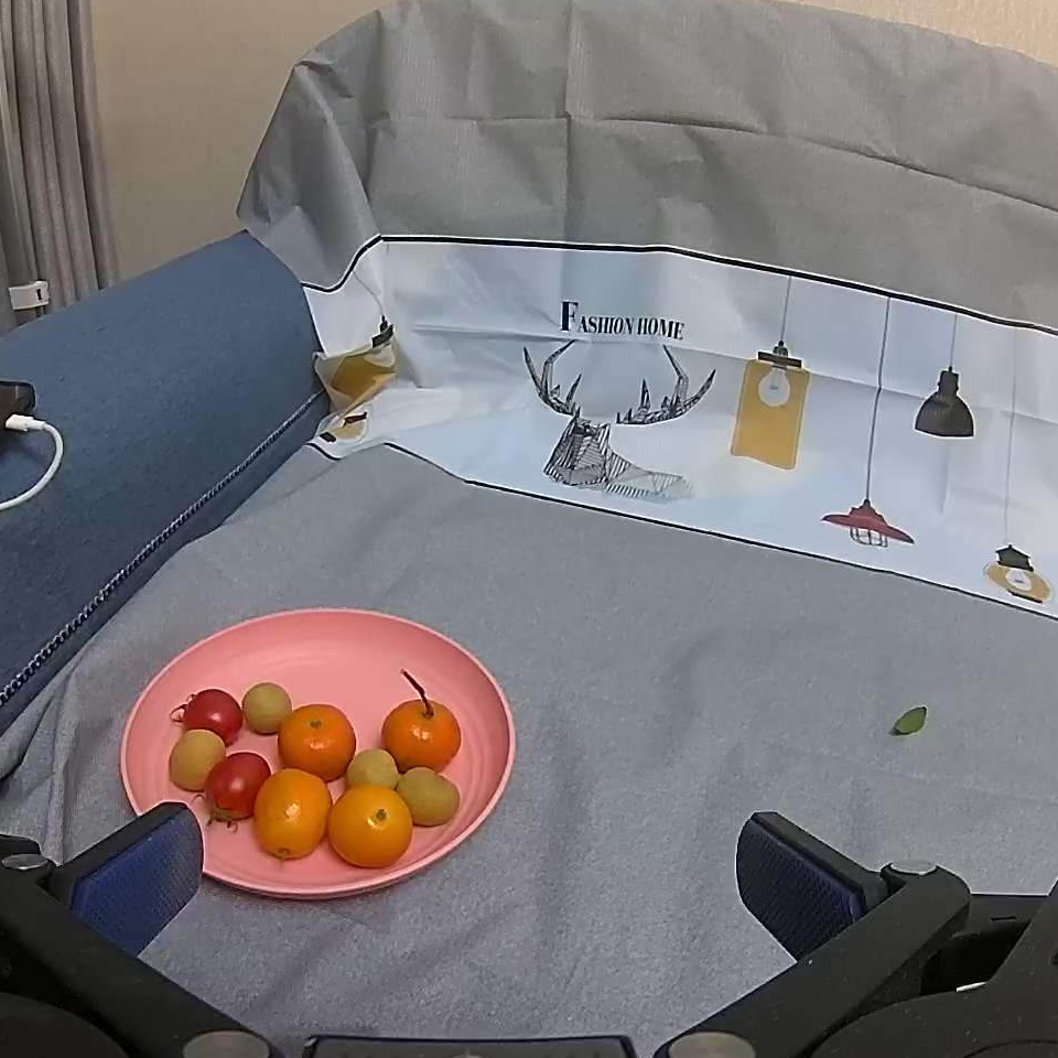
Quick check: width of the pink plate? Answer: about 7.8 inches
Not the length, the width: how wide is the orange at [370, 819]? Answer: about 1.5 inches
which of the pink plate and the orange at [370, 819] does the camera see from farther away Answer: the pink plate
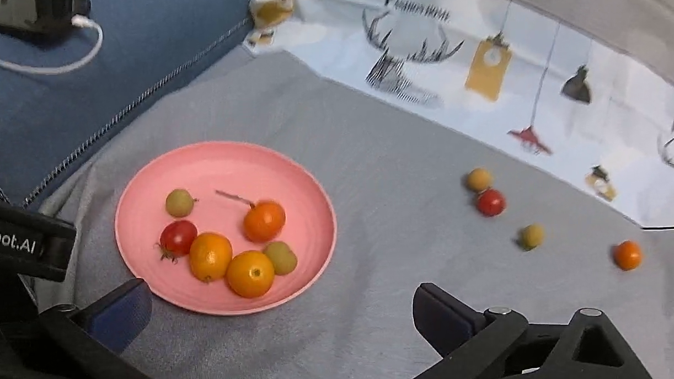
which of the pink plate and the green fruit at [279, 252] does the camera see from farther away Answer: the pink plate
